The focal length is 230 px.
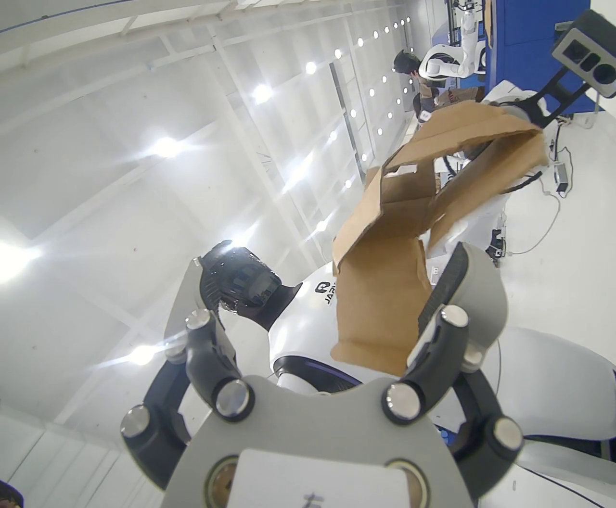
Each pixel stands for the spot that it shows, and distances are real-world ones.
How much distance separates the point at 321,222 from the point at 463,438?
18.225 ft

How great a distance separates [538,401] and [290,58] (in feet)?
19.845

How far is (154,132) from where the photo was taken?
127.70 inches

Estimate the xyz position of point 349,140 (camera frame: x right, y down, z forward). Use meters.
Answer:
(0.802, -2.722, 6.233)

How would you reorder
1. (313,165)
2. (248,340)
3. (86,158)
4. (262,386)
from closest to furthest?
(262,386) → (86,158) → (248,340) → (313,165)

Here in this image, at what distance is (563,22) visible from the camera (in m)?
0.730

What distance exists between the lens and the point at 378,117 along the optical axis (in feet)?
22.320

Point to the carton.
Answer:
(380, 298)

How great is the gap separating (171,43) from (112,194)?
247.9 centimetres

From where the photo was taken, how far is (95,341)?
293.7 centimetres

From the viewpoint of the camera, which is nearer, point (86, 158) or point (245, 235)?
point (86, 158)

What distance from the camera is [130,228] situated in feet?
10.362

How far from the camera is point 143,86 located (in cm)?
307.9

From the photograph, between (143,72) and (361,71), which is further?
(361,71)

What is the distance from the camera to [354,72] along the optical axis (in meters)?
6.005

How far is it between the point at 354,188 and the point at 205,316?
21.838ft

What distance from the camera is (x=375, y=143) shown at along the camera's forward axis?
6.828 metres

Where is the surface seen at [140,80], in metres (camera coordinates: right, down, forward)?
(-2.612, -2.308, 3.048)
